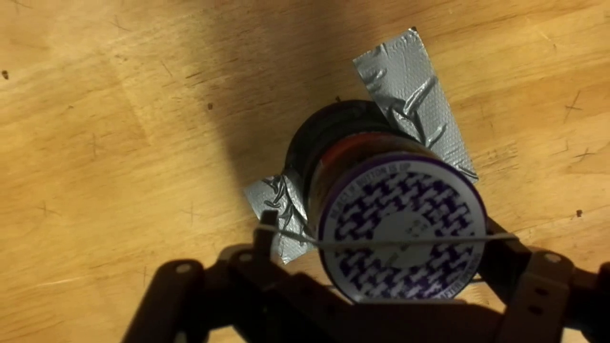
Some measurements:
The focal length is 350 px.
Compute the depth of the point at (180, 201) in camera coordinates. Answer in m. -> Approximately 0.270 meters.
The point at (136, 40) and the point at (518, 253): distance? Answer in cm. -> Close to 25.4 centimeters.
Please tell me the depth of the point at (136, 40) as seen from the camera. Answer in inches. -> It's roughly 9.4 inches from the lens.
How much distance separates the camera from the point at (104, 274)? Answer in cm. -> The depth is 28.4 centimeters.
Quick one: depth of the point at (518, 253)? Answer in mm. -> Roughly 124 millimeters.
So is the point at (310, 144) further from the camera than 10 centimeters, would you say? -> Yes.
